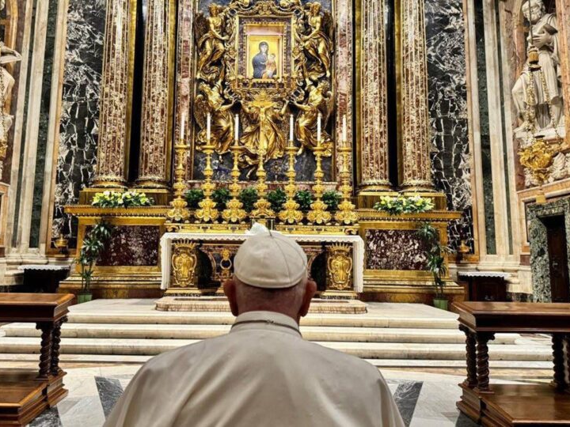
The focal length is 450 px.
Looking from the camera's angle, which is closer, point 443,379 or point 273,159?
point 443,379

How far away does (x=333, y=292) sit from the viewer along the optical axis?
7.24 metres

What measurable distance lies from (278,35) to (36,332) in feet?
26.9

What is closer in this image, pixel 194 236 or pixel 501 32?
pixel 194 236

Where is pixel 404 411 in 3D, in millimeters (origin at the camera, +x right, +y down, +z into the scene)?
(938, 1568, 3635)

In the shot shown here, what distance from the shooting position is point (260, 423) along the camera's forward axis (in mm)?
1087

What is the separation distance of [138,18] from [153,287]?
6.32 m

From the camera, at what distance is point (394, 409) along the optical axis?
4.13 ft

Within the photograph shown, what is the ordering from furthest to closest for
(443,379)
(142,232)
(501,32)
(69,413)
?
(501,32) → (142,232) → (443,379) → (69,413)

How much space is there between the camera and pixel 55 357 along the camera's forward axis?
154 inches

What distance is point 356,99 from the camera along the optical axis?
10638 millimetres

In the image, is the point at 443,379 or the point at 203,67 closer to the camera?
the point at 443,379

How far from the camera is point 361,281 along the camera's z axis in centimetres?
728

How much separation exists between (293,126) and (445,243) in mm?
4177

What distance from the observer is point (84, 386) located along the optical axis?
409 centimetres

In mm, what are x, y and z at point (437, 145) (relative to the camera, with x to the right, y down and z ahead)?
(3409, -1521, 10355)

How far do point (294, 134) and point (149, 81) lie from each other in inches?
137

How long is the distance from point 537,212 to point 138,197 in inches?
305

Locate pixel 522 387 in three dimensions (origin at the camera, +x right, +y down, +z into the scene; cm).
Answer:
(198, 145, 387)

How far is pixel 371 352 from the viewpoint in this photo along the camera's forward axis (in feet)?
17.9

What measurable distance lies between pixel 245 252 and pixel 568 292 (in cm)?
845

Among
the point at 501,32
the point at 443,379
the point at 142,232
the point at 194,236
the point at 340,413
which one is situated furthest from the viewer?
the point at 501,32

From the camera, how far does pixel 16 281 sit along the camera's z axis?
29.8 feet
